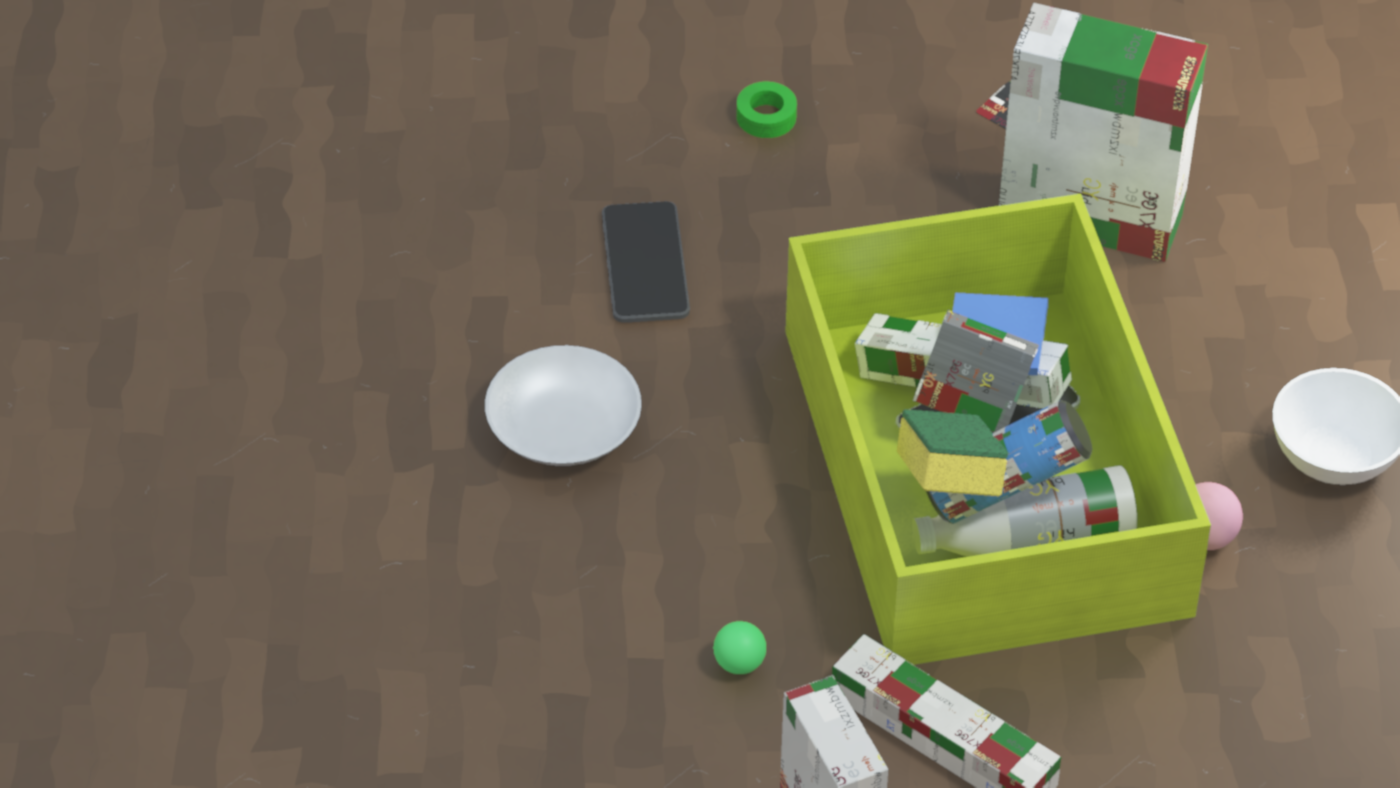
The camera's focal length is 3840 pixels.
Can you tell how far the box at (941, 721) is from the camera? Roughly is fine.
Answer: 306cm
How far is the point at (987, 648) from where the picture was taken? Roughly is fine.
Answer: 315cm
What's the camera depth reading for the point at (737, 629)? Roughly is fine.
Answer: 312cm
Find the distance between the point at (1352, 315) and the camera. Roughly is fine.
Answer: 341cm
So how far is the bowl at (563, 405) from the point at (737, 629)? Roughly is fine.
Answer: 31cm
